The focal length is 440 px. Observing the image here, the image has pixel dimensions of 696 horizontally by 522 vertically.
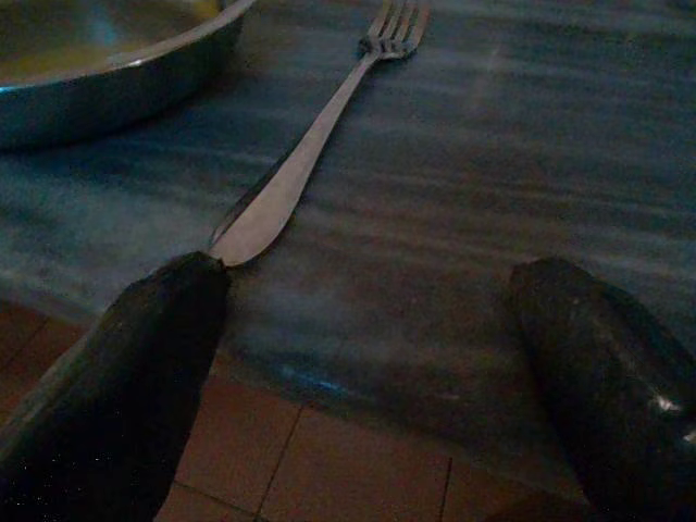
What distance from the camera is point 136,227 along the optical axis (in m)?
0.118

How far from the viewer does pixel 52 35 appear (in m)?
0.179

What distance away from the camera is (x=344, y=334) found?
0.330 ft

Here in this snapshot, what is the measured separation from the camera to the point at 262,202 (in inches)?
4.77

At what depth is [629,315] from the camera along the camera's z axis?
0.224ft

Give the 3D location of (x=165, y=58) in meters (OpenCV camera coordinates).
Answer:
(-0.052, -0.056, 0.125)

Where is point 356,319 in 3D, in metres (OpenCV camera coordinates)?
(0.002, 0.015, 0.103)

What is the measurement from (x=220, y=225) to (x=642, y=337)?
9.6 cm

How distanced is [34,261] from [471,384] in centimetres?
11.0

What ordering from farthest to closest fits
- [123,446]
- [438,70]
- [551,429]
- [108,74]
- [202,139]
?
1. [438,70]
2. [202,139]
3. [108,74]
4. [551,429]
5. [123,446]

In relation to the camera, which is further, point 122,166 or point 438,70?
point 438,70

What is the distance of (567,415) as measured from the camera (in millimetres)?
75

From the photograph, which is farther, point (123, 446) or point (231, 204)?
point (231, 204)

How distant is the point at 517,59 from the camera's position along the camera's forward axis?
190 millimetres

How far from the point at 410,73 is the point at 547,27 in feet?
0.297

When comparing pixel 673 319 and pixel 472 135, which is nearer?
pixel 673 319

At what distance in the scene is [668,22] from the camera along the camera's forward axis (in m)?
0.223

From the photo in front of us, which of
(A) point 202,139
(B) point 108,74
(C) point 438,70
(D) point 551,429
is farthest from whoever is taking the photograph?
(C) point 438,70

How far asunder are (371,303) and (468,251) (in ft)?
0.103

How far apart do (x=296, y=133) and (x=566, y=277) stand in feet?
0.321

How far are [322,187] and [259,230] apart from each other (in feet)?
0.084

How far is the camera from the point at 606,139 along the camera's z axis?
0.502ft

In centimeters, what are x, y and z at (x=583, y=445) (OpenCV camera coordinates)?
(3.9, 3.1, 7.0)
